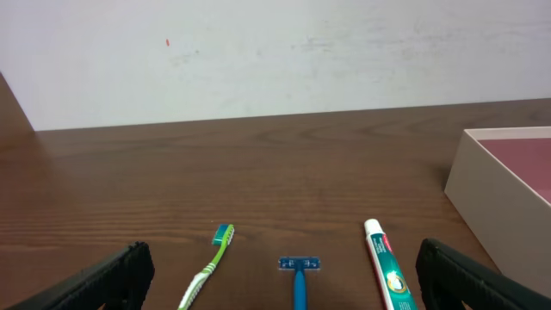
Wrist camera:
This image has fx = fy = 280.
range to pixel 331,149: 47.9 centimeters
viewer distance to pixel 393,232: 31.3 centimeters
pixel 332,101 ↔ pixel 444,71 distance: 23.2 centimeters
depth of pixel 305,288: 24.8 centimeters
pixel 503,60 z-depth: 55.6 centimeters
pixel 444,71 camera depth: 56.5 centimeters
